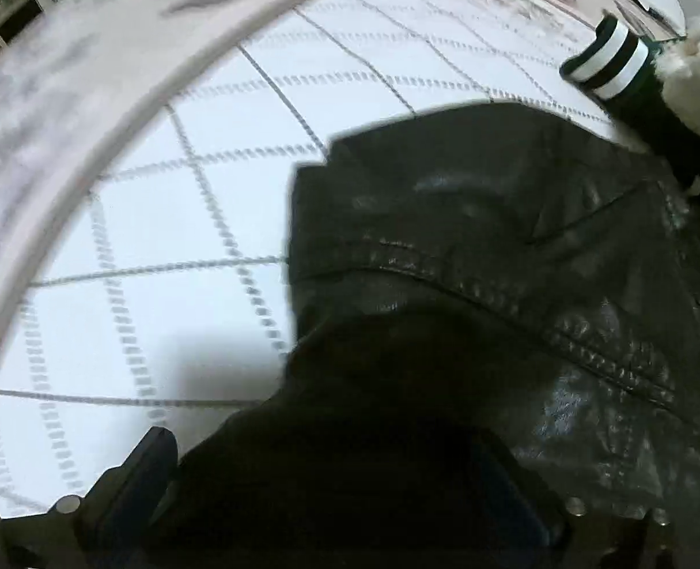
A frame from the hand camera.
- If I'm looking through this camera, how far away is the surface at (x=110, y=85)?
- Maybe 19.5 centimeters.
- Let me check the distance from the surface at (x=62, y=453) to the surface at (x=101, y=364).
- ~5.1 centimeters
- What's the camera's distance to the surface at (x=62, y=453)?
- Looks like 10.7 centimeters.
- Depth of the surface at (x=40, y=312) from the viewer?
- Looks like 13.0 centimeters.
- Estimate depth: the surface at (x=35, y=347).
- 12.3 centimeters, roughly.
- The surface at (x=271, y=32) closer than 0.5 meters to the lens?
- yes
